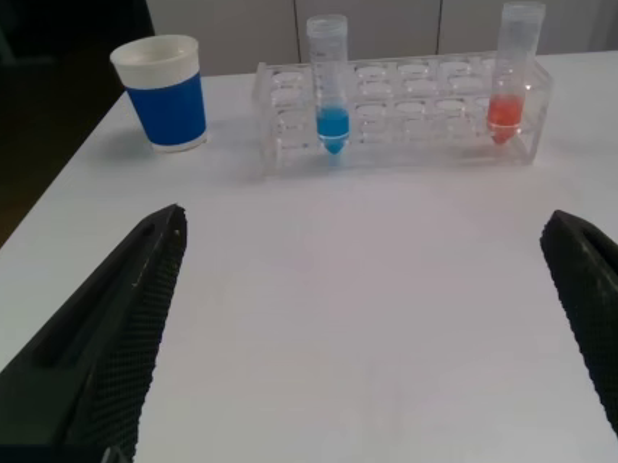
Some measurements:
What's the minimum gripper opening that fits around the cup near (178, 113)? 63 millimetres
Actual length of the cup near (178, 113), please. 109 millimetres
